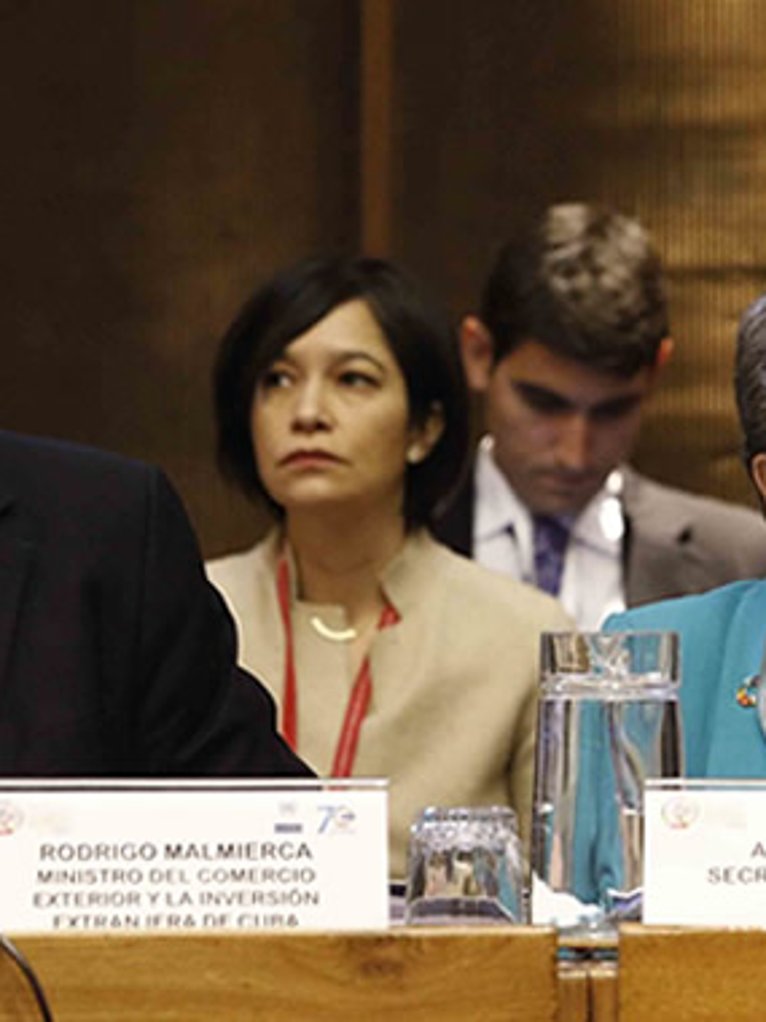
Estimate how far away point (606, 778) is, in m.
4.531
